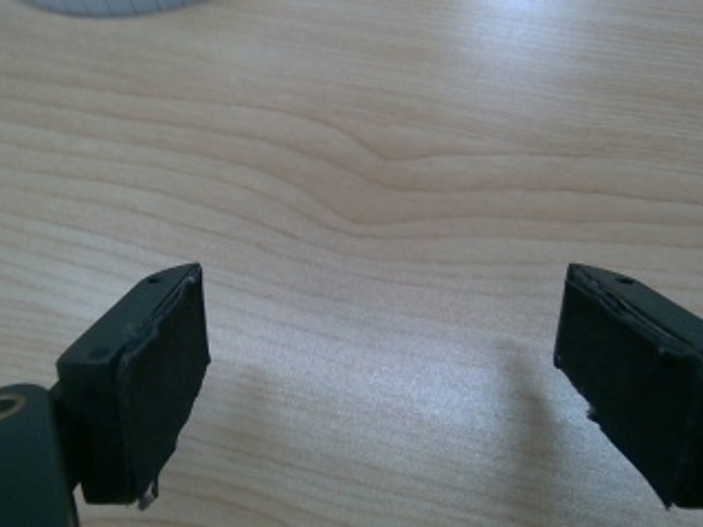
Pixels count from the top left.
Ranking point <686, 367> and point <600, 282> by distance from the camera, which comes out farther?
Point <600, 282>.

How far is point <339, 343> from me, looking through this camera? (in centimetres)
12.1 cm.

Would you say point <324, 273> sits under 27 cm away from the camera? (Y/N)
Y.

i need the depth for point <288, 38>
(in centimetres)
18.0 cm.

Measure point <556, 185> to point <324, 378>, straight line. (in centimetres)
8.8 cm.

Point <600, 282> to point <686, 367>, how far? (in centimetres)
2.3 cm.

